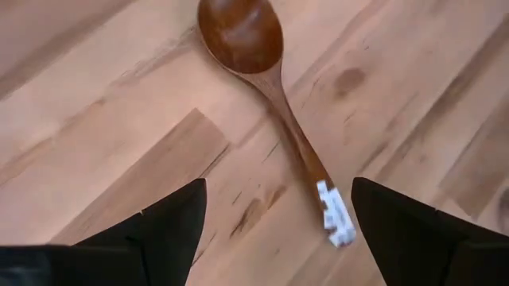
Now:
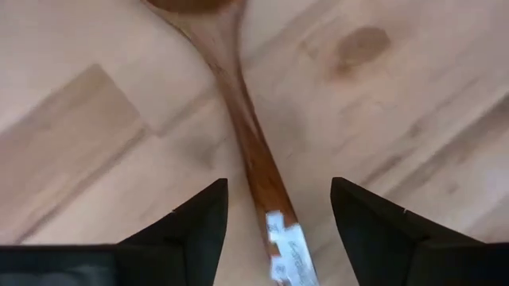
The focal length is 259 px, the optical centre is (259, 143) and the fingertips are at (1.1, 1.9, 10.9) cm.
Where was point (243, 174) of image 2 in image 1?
[293, 166]
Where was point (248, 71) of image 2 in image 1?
[287, 101]
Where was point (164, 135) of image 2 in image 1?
[241, 147]
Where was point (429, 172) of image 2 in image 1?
[405, 151]
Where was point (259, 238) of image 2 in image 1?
[311, 203]
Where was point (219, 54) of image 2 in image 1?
[272, 92]
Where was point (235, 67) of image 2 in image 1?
[283, 99]
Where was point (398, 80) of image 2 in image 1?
[374, 97]
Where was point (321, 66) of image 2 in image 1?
[327, 94]
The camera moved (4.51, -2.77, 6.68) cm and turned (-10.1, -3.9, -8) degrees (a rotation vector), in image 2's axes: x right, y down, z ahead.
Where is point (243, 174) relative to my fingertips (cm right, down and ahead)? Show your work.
Same point in image 1: (293, 166)
Lens distortion: small
Without the rotation = (293, 166) rotated by (10.1, 3.9, 8) degrees = (311, 126)
Disparity in x = 311 - 243 = 68 px
Pixels from centre = 311 - 259 = 52 px
Depth = (focal length * move right - pixels from centre * move ahead) / disparity = (259 * 4.51 - 52 * 6.68) / 68 = (1168.09 - 347.36) / 68 = 820.73 / 68 = 12.1 cm
Right of the camera = (x - centre x) * depth / focal length = (243 - 259) * 12.1 / 259 = -0.7 cm
Down from the camera = (y - centre y) * depth / focal length = (174 - 143) * 12.1 / 259 = 1.4 cm
Offset = (right, down, depth) - fingertips = (-0.7, 1.4, 12.1) - (1.1, 1.9, 10.9) = (-1.8, -0.5, 1.2) cm
Between the fingers? maybe
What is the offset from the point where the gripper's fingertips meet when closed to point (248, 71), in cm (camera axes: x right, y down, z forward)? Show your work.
Same point in image 1: (287, 101)
Lens distortion: small
Without the rotation = (287, 101) rotated by (10.1, 3.9, 8) degrees = (316, 58)
Disparity in x = 316 - 248 = 68 px
Pixels from centre = 316 - 259 = 57 px
Depth = (focal length * move right - pixels from centre * move ahead) / disparity = (259 * 4.51 - 57 * 6.68) / 68 = (1168.09 - 380.76) / 68 = 787.33 / 68 = 11.6 cm
Right of the camera = (x - centre x) * depth / focal length = (248 - 259) * 11.6 / 259 = -0.5 cm
Down from the camera = (y - centre y) * depth / focal length = (71 - 143) * 11.6 / 259 = -3.2 cm
Offset = (right, down, depth) - fingertips = (-0.5, -3.2, 11.6) - (1.1, 1.9, 10.9) = (-1.6, -5.1, 0.7) cm
Between the fingers? no
